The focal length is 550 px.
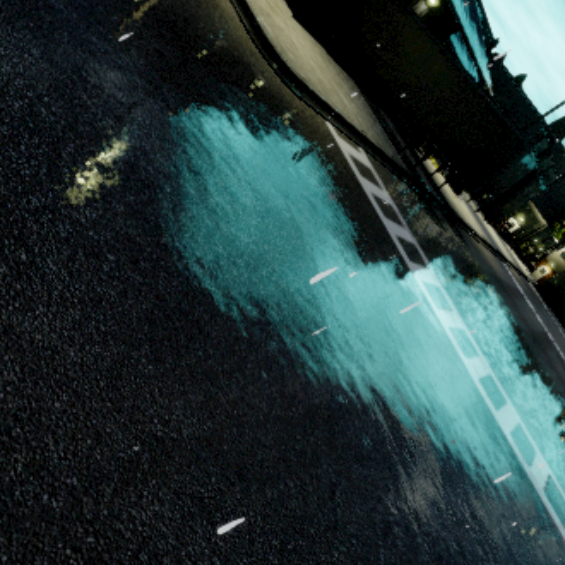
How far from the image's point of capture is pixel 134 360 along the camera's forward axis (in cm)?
407

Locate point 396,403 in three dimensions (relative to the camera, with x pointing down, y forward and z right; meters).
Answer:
(1.73, 7.81, 1.65)

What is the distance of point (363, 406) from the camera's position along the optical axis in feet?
22.5

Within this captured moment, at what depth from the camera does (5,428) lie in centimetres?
302

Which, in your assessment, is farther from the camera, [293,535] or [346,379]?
[346,379]

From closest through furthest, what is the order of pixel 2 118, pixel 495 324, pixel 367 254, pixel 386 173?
pixel 2 118 < pixel 367 254 < pixel 386 173 < pixel 495 324

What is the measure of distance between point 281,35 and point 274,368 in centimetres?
1243

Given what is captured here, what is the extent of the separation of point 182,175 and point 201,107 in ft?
6.97

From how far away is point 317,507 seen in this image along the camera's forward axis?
4.89m

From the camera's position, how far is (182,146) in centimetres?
673

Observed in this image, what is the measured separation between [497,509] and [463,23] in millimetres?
26663

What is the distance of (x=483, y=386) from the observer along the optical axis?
1306 cm

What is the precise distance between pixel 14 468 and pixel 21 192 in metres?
2.06

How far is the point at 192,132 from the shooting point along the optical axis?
7219 millimetres

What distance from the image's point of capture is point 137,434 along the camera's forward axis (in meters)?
3.72

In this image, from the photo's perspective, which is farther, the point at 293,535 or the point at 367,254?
the point at 367,254

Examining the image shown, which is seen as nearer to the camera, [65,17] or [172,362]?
[172,362]

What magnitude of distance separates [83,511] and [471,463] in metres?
7.58

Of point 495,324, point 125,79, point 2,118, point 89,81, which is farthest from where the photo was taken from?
point 495,324

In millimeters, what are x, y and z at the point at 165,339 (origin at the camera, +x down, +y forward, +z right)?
(459, 4476, -936)

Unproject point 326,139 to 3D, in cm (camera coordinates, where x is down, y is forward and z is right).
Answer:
(-364, 1383, 113)

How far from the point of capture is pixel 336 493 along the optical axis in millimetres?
5257

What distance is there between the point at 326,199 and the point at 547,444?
10.6 m
